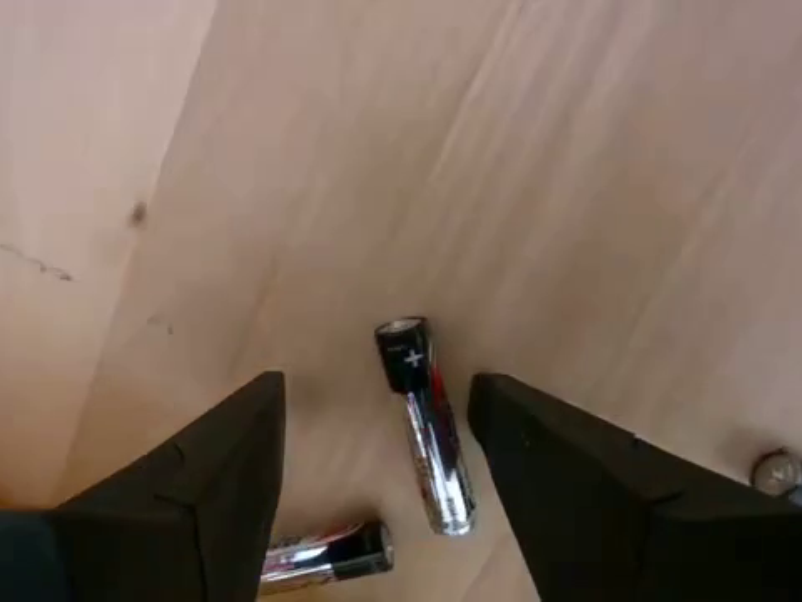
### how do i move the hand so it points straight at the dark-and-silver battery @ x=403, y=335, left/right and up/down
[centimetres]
0.2 cm right and 1.7 cm up, roughly.

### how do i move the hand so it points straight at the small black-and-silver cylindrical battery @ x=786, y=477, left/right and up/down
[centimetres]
7.2 cm right and 0.7 cm down, roughly.

